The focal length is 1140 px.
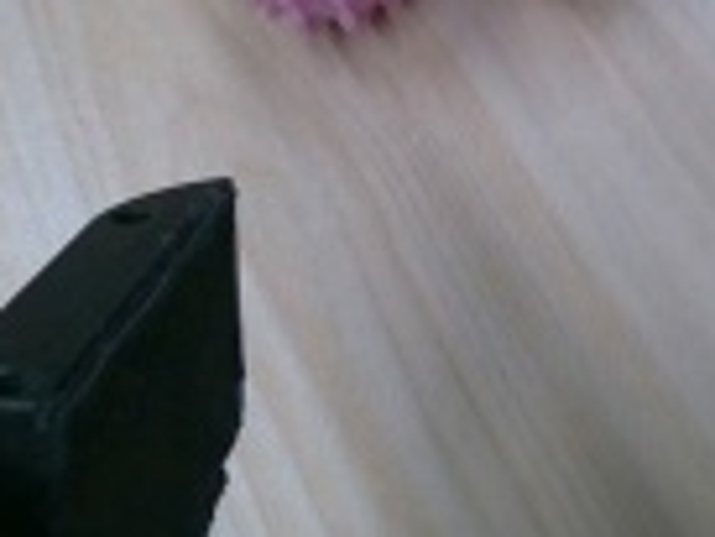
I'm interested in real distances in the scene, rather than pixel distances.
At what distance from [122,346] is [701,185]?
0.098m

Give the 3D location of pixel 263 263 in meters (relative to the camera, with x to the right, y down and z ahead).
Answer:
(-0.012, -0.001, 0.161)

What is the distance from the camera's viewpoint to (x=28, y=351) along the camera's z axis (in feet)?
0.241

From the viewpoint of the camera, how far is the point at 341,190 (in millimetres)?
161

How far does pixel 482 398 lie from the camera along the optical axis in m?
0.150

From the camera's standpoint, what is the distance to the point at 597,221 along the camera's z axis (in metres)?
0.152

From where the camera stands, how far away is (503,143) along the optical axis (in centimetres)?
15.8

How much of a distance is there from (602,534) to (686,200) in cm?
4.5

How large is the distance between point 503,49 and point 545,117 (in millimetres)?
12

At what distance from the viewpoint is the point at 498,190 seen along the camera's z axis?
0.156m

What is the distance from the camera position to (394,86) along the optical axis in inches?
6.46

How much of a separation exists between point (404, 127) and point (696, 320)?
0.161 ft

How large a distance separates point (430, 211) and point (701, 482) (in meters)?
0.051

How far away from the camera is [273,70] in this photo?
169 mm

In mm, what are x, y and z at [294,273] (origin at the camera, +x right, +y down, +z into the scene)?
(-8, 0, 160)

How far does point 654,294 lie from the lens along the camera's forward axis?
0.486 ft

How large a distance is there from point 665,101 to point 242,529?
81 millimetres

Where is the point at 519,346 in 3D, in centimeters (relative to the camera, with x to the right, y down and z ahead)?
(2.2, 1.0, 15.0)
